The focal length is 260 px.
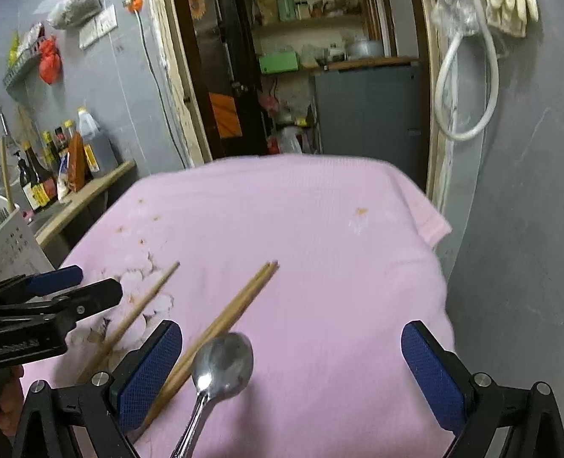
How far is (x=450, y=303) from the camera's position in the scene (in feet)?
2.688

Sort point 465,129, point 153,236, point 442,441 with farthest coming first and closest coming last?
point 465,129, point 153,236, point 442,441

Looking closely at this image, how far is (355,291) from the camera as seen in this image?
192 mm

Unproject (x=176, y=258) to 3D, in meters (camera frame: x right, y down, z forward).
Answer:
(-0.113, 0.031, 0.264)

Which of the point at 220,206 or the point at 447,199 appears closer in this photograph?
the point at 220,206

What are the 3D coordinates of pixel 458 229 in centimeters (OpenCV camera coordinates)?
(57.8, -1.0, 71.6)

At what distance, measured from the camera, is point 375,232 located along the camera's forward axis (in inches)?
9.65

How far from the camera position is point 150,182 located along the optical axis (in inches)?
16.72

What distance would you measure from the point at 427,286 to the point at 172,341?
0.180 m

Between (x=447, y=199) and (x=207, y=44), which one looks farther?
(x=207, y=44)

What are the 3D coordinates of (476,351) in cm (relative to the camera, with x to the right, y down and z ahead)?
(60.2, 36.6, 56.9)

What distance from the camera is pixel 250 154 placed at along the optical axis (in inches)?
60.64

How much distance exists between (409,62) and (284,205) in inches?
36.99

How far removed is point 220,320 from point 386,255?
0.150m

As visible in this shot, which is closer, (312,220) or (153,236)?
(312,220)

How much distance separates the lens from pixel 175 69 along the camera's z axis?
0.583m

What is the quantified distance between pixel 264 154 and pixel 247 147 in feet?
0.380

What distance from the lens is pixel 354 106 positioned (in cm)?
89.8

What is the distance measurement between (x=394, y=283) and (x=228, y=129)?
147.8 centimetres

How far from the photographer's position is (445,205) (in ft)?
2.259

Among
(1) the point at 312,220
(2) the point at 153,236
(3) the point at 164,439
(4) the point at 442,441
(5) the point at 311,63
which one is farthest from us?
(5) the point at 311,63

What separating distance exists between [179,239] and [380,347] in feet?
0.790

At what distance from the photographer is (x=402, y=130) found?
927 mm
